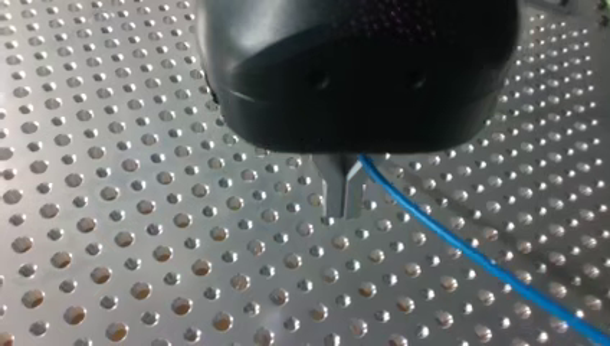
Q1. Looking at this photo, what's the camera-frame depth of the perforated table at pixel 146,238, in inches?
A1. 8.5 inches.

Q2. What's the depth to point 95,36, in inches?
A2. 11.3 inches.

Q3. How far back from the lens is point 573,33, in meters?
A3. 0.388 meters.

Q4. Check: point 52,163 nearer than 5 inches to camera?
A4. No.

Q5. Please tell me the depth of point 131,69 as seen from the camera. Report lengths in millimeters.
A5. 277 millimeters.

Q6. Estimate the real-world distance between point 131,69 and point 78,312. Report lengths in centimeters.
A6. 15.4 centimeters.

